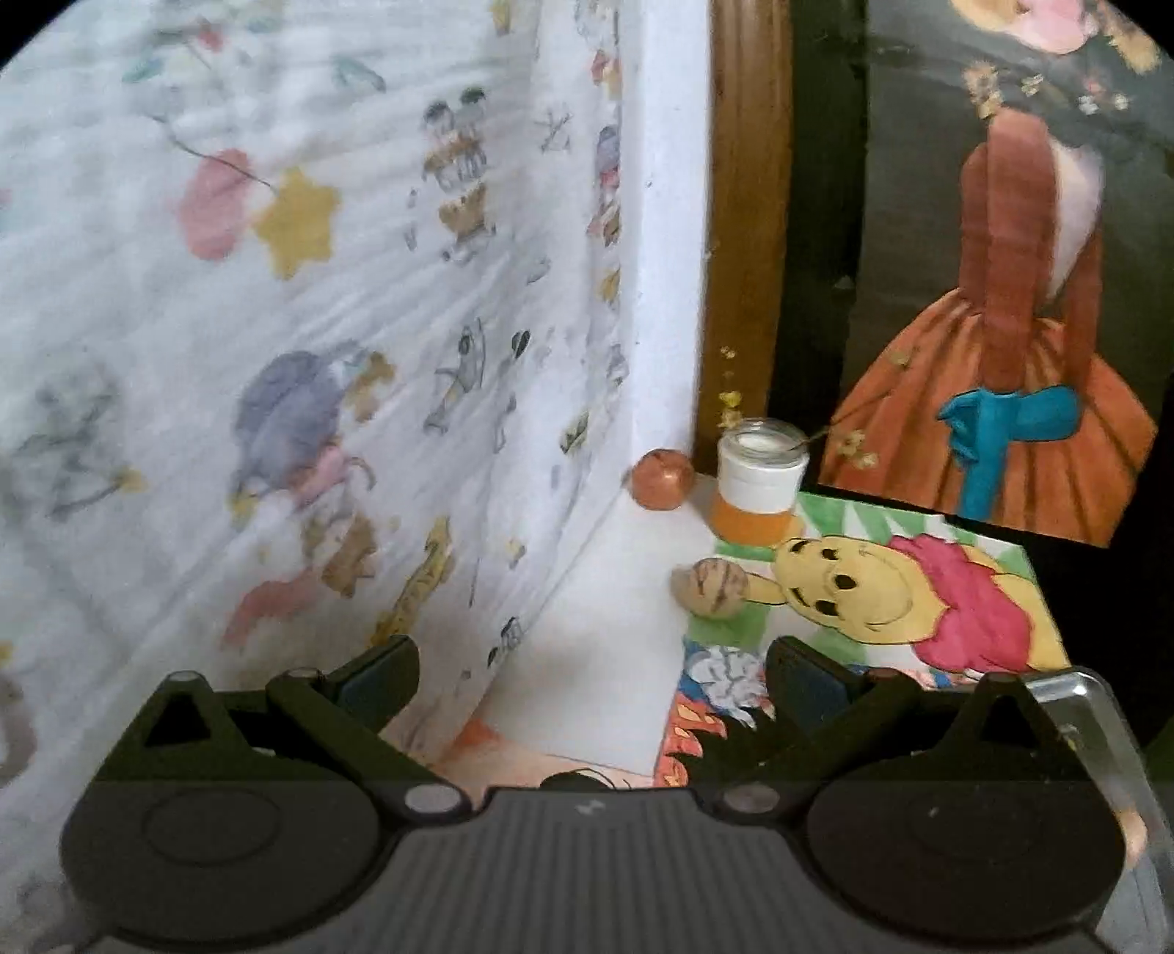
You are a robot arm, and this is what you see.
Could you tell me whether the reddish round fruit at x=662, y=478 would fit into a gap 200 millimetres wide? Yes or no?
Yes
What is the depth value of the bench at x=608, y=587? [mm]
465 millimetres
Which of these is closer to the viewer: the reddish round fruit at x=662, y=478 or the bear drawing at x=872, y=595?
The bear drawing
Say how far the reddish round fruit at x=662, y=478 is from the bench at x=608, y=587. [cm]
13.7 centimetres
